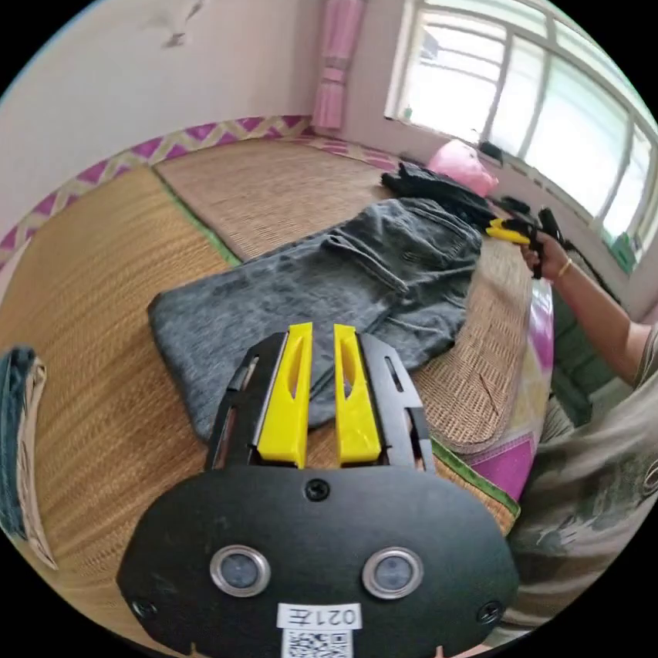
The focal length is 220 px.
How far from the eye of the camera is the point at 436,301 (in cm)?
39.6

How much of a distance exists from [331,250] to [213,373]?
31.3 centimetres

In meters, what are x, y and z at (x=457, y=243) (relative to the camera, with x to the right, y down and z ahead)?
(0.356, -0.233, 0.509)

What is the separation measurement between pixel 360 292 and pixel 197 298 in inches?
11.16

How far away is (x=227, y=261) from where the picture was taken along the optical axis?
1.340ft

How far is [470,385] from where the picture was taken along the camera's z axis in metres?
0.310

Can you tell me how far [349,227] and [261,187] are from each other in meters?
0.447

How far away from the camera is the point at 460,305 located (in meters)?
0.396

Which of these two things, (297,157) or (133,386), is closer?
(133,386)

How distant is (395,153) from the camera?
1.641m

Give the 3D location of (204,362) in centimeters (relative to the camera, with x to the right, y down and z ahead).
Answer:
(-17.3, 4.7, 26.9)

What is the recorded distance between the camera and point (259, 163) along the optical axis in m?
0.931

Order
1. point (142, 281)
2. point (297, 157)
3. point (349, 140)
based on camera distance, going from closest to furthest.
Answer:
point (142, 281), point (297, 157), point (349, 140)

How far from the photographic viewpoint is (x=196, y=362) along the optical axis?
26.6cm

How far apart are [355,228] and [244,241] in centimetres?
27.0

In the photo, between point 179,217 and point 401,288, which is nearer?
point 401,288

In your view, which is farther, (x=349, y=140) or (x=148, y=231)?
(x=349, y=140)

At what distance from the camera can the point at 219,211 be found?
1.795 feet

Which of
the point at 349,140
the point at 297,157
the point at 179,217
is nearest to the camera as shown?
the point at 179,217

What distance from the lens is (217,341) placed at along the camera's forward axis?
0.292 metres

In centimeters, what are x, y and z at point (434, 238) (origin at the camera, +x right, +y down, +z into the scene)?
(28.4, -24.0, 51.1)

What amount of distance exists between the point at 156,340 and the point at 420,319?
16.88 inches

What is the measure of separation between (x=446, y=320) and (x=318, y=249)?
285 mm
